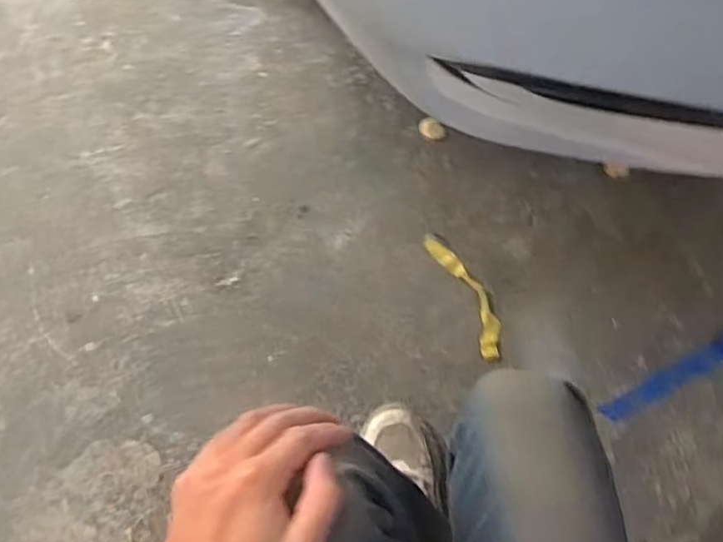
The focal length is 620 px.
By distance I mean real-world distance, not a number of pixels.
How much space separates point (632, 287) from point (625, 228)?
80 millimetres

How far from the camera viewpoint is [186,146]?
88.0 cm

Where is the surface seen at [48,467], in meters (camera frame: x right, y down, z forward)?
(-0.390, 0.248, 0.855)

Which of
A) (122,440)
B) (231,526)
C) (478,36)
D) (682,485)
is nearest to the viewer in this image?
(231,526)

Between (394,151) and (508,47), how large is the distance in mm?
323

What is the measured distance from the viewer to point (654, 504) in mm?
774

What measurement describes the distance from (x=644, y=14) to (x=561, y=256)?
40.3 cm

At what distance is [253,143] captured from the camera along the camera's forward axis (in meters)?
0.87

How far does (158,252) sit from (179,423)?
225mm

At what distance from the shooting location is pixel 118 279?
2.866ft

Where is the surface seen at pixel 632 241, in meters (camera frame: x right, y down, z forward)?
(0.360, -0.040, 0.793)

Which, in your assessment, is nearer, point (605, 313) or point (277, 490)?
point (277, 490)

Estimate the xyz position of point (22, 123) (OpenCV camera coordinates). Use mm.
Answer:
(-452, -200, 904)

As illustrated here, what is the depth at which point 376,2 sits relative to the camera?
1.814ft

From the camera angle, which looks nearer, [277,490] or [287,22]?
[277,490]

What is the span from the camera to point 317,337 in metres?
0.84

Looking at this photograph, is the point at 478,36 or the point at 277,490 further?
the point at 478,36

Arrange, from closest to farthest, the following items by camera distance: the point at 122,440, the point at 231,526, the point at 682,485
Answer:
1. the point at 231,526
2. the point at 682,485
3. the point at 122,440

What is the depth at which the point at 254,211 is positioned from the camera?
0.86 m

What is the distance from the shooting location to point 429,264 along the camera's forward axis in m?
0.82

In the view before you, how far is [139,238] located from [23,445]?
0.968 feet

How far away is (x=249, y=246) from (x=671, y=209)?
56.4 cm

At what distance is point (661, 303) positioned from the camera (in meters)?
0.78
